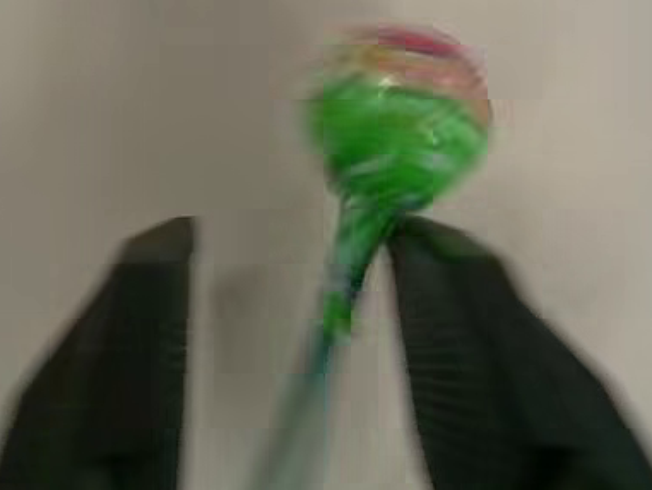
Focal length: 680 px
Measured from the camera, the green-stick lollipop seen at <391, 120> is 9.2 cm away.
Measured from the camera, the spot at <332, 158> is 9.5 cm away.
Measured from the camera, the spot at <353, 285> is 9.8 cm away.
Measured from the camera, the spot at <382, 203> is 9.6 cm away.
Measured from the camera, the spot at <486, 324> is 7.3 cm away.
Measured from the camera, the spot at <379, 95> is 9.1 cm away.
